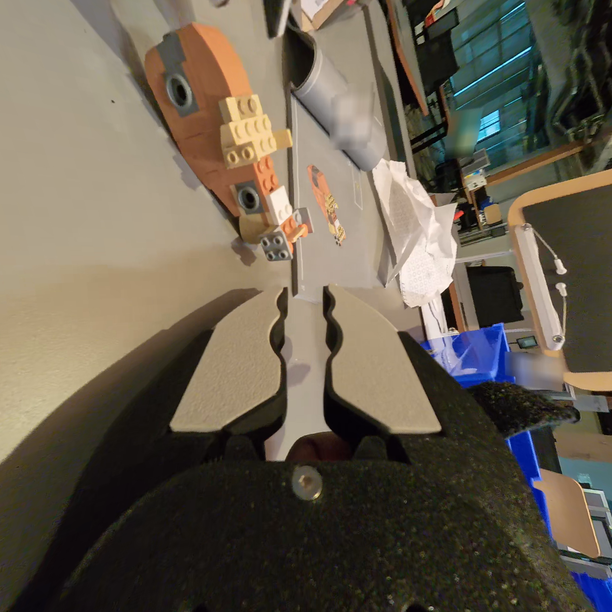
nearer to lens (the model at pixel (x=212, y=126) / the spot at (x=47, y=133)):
The spot at (x=47, y=133)
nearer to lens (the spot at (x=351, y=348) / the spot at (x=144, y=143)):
The spot at (x=351, y=348)
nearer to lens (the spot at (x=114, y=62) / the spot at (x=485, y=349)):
The spot at (x=114, y=62)
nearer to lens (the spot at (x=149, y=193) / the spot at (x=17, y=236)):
The spot at (x=17, y=236)
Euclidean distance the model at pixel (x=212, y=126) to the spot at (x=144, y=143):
3 centimeters
